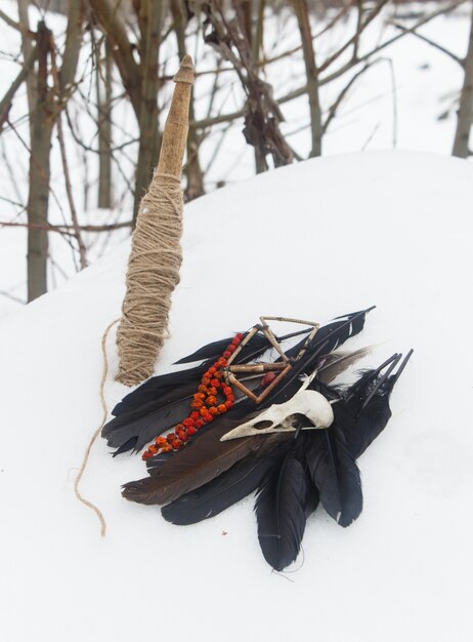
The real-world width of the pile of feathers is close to 21.0 cm.
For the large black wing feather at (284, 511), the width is 3.9 cm.
